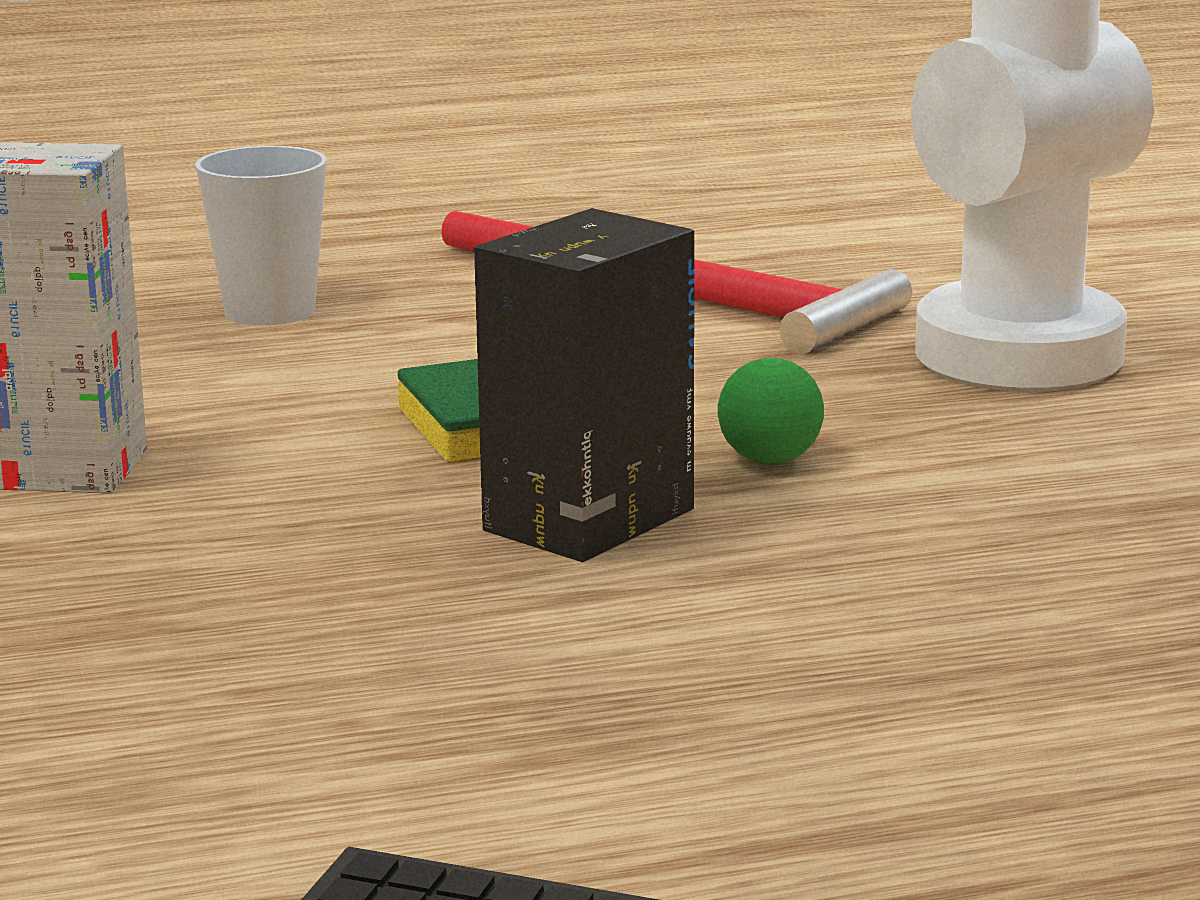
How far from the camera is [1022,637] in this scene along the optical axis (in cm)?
113.5

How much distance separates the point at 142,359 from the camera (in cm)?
152.0

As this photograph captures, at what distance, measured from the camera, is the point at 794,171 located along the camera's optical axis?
1929 mm

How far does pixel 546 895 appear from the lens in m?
0.896

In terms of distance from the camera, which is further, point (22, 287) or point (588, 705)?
point (22, 287)

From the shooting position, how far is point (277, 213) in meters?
1.547

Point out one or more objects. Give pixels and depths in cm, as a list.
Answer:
- ball (770, 410): 130.9 cm
- box (585, 381): 119.0 cm

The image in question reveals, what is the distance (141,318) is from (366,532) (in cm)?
40.0

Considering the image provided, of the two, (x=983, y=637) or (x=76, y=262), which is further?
(x=76, y=262)

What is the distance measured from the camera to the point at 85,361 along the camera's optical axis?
128.7 centimetres

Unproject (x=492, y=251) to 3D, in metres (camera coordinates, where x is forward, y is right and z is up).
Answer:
(1.200, -0.051, 0.095)

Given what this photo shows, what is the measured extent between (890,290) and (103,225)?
520 mm

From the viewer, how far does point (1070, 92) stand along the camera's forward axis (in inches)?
55.13

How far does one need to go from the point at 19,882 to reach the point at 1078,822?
1.332ft

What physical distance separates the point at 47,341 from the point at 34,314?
1.5 cm

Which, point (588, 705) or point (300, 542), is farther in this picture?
point (300, 542)

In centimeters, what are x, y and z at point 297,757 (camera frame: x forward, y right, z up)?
(103.4, -12.5, -12.7)

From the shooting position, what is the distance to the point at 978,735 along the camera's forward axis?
104.5cm
